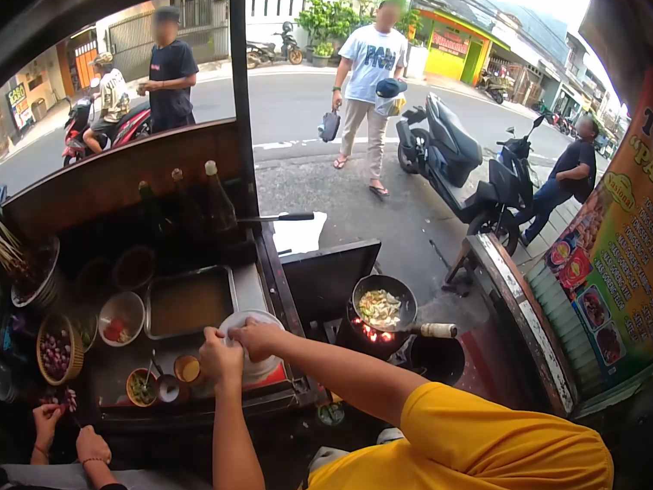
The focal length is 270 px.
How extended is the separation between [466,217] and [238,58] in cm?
212.9

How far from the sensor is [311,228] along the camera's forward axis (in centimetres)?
185.8

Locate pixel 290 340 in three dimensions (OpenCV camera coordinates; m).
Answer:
(-0.058, 0.157, 0.412)

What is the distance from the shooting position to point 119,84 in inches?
56.45

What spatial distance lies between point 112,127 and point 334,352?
2.604m

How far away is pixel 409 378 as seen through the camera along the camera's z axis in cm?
30.2

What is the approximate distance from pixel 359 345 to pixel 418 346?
169.5 cm

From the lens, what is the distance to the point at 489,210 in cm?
184.4

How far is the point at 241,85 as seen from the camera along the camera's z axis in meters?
0.438

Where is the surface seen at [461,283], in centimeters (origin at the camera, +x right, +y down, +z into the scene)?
(100.2, 27.8, 177.7)

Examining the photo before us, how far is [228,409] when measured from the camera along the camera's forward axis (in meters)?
0.352

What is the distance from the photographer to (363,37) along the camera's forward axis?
151.0cm

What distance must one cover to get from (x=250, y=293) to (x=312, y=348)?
12.93 inches

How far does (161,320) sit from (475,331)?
1757 mm

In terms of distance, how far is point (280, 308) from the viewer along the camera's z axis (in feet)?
2.104

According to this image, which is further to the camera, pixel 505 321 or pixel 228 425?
pixel 505 321

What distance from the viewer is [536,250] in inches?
81.35

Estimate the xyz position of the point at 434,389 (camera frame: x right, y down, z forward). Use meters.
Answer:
(0.133, 0.174, 0.269)

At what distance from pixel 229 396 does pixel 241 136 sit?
0.515 meters
